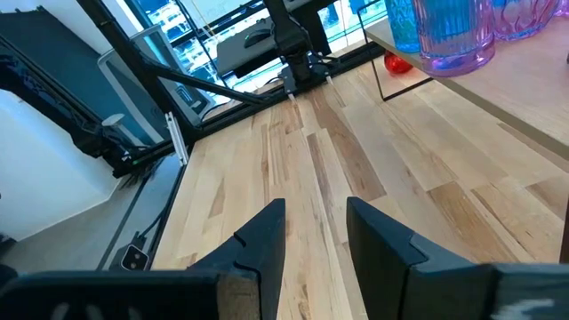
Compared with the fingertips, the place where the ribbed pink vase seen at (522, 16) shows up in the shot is higher.
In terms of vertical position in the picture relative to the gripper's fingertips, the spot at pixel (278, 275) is further down.
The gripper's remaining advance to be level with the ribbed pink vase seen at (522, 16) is 19.1 centimeters.
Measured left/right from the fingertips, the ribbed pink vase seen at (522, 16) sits 19.7 centimeters right.
